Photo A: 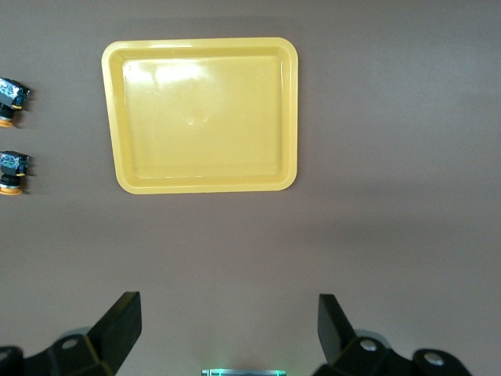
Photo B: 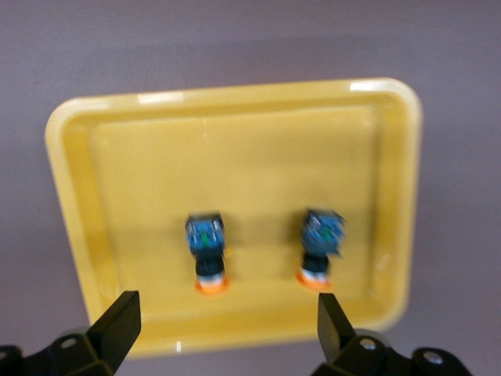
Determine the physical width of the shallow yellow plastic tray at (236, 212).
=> 34.3 cm.
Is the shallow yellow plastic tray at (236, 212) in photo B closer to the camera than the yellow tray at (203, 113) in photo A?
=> Yes.
